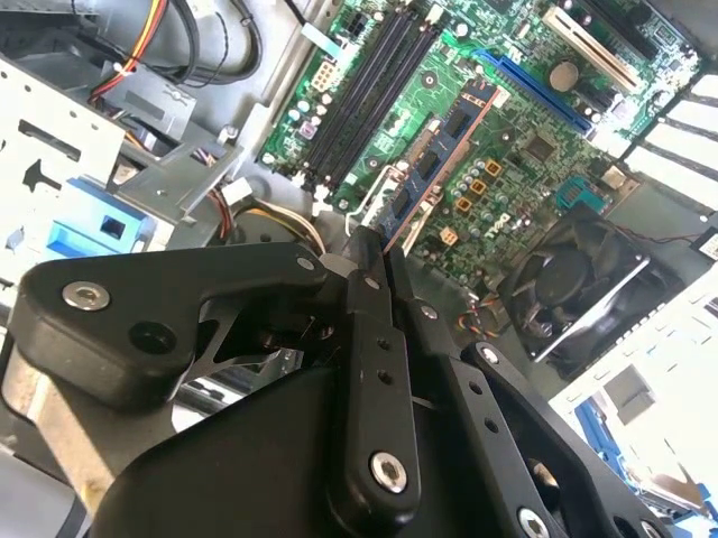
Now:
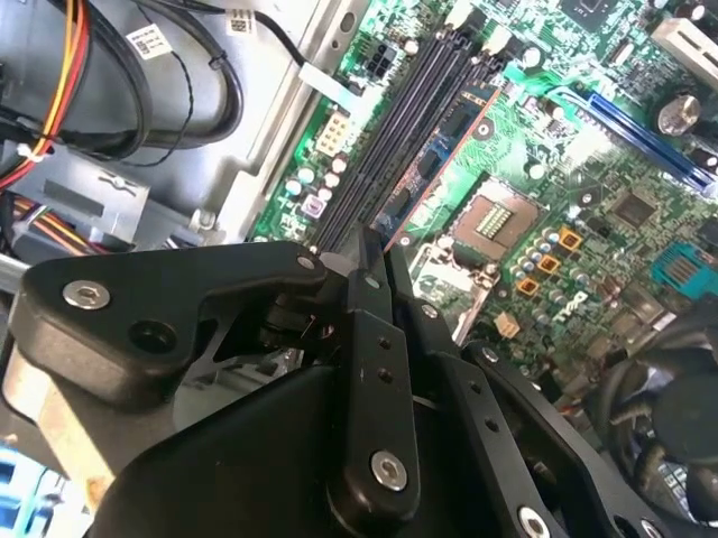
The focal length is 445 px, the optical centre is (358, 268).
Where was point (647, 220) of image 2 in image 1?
[550, 157]
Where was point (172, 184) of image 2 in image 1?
[206, 111]
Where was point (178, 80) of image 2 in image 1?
[218, 32]
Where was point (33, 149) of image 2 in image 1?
[123, 66]
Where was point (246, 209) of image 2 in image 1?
[258, 132]
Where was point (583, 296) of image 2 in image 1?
[507, 217]
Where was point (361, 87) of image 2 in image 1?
[344, 43]
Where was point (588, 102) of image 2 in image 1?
[499, 62]
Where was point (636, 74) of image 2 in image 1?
[534, 46]
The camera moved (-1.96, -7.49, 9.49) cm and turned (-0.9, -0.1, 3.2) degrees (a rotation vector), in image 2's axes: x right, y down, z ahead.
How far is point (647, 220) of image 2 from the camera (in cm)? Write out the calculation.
Match in image 1: (550, 157)
Lens distortion: small
Corrected for the turn = (550, 157) rotated by (0.9, 0.1, -3.2) degrees = (545, 139)
Parallax in x = 545 - 647 = -102 px
Pixels from centre = 545 - 358 = 187 px
Depth = (focal length × move right - pixels from centre × move ahead) / parallax = (445 × (-1.96) - 187 × 9.49) / (-102) = (-872.2 - 1774.63) / (-102) = -2646.83 / (-102) = 25.9 cm
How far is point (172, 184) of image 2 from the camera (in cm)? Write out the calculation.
Match in image 1: (206, 111)
Lens distortion: small
Corrected for the turn = (206, 111) rotated by (0.9, 0.1, -3.2) degrees = (197, 112)
Parallax in y = 112 - 184 = -72 px
Pixels from centre = 112 - 268 = -156 px
Depth = (focal length × move down - pixels from centre × move ahead) / parallax = (445 × (-7.49) - (-156) × 9.49) / (-72) = (-3333.05 - (-1480.44)) / (-72) = -1852.61 / (-72) = 25.7 cm
